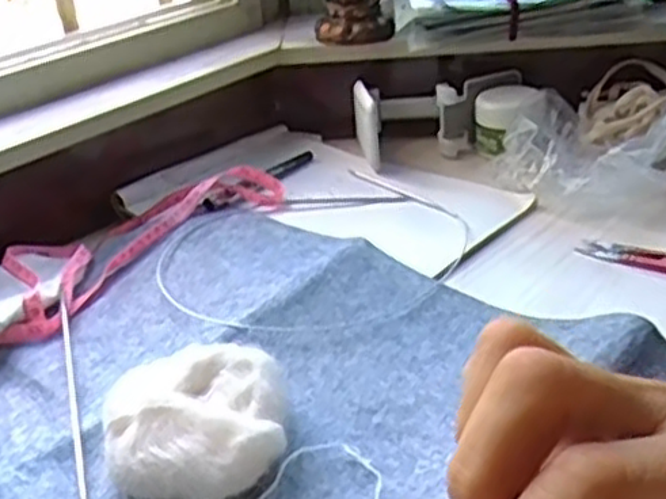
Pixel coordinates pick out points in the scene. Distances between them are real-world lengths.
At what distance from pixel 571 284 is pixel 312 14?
1.539 feet

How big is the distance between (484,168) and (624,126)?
0.127 metres

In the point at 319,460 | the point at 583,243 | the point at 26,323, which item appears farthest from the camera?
the point at 583,243

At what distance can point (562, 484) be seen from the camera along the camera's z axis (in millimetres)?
164

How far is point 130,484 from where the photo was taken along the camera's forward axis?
42.0 cm

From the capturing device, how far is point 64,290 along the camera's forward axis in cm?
60.8

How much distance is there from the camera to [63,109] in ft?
2.363

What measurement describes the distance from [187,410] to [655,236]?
383mm

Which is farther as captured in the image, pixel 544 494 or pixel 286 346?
pixel 286 346

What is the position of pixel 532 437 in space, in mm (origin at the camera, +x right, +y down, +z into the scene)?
(41, 38, 174)

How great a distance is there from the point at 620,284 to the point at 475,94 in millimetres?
281

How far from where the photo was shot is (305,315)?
55.7 centimetres

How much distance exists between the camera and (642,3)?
2.468 ft

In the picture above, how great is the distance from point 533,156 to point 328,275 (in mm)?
216

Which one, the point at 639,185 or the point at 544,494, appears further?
the point at 639,185

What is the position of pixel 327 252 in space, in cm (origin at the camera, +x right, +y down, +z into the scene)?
(-0.4, 0.3, 62.2)

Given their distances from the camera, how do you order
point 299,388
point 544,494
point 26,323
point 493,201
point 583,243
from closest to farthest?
1. point 544,494
2. point 299,388
3. point 26,323
4. point 583,243
5. point 493,201

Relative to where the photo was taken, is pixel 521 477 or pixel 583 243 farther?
pixel 583 243

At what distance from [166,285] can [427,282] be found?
193mm

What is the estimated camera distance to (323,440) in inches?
18.07

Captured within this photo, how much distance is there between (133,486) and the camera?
42.0 centimetres

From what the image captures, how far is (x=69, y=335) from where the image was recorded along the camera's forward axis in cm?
57.6

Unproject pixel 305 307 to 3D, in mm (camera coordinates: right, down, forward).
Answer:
(-18, 39, 566)
